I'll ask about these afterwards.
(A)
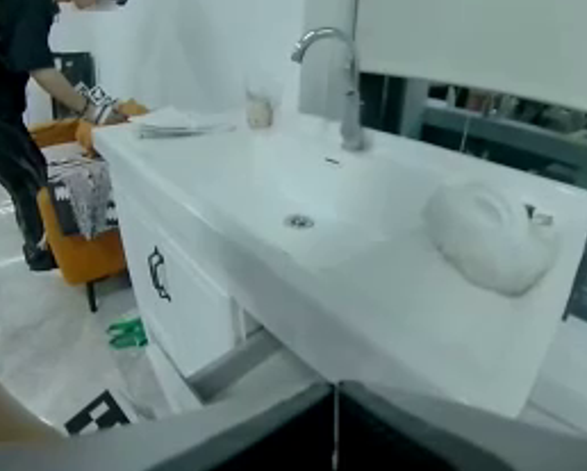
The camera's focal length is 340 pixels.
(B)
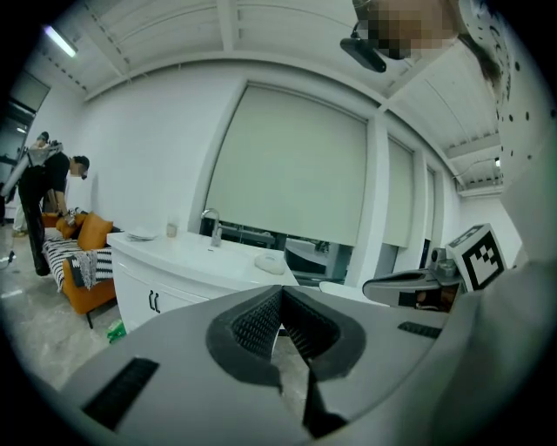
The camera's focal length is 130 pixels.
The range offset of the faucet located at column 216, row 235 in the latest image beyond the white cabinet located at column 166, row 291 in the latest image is 0.374 m.
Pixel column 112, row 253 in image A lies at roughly 1.280 m from the camera.
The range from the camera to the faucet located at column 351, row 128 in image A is 0.687 m.
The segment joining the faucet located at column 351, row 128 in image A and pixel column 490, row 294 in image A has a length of 0.474 m.
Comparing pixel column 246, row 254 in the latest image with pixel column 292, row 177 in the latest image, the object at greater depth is pixel column 292, row 177 in the latest image.
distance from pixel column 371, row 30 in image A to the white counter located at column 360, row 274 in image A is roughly 0.821 m
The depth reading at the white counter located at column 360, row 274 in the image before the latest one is 0.362 m.
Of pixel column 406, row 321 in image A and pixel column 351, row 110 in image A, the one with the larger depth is pixel column 351, row 110 in image A.
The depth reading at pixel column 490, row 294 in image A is 0.318 m.
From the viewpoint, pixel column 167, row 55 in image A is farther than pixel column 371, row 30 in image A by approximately 0.674 m.
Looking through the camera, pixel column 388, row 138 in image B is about 1.387 m away.
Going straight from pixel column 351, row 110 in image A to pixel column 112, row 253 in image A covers 1.071 m.
